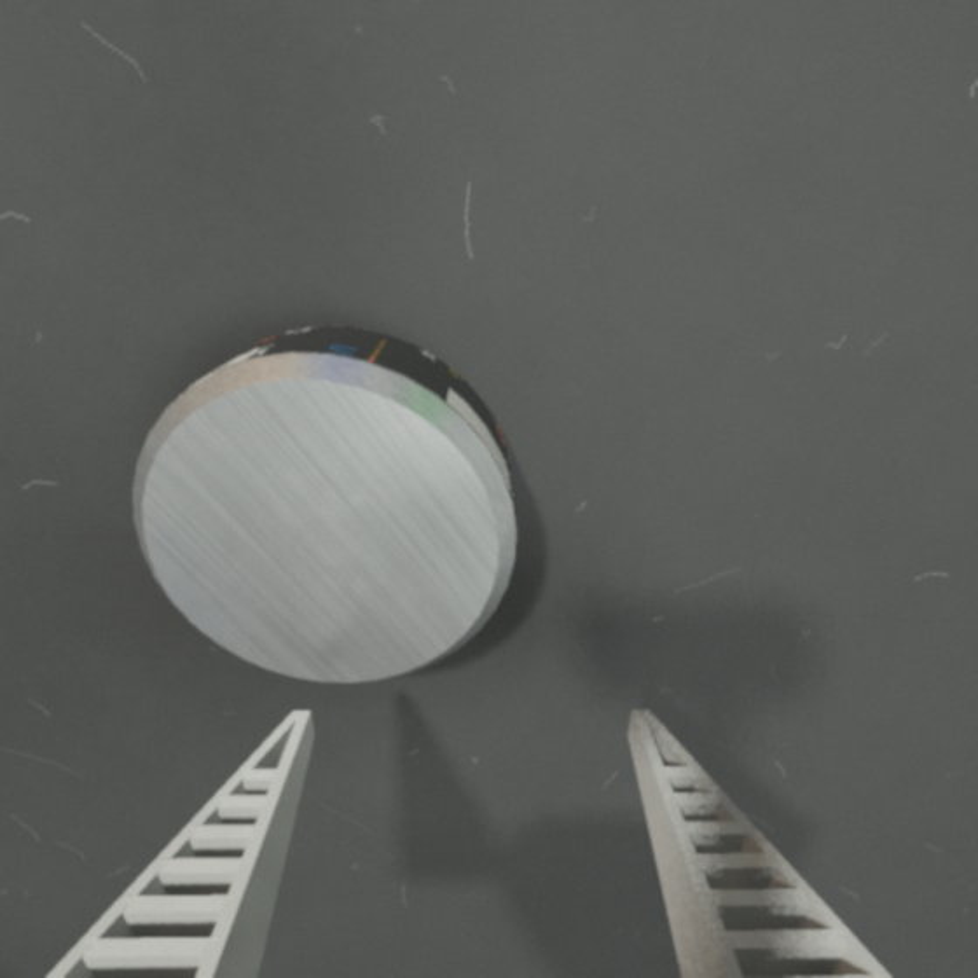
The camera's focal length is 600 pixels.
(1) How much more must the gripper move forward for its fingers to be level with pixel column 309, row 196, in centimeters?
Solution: 5cm
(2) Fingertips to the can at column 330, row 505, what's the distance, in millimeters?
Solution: 60mm
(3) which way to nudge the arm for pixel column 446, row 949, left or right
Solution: left
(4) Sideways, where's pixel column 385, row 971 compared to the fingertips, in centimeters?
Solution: 4cm left
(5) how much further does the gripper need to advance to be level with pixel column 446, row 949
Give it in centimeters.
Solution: 4cm
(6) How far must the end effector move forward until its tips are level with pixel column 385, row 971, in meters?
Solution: 0.04m
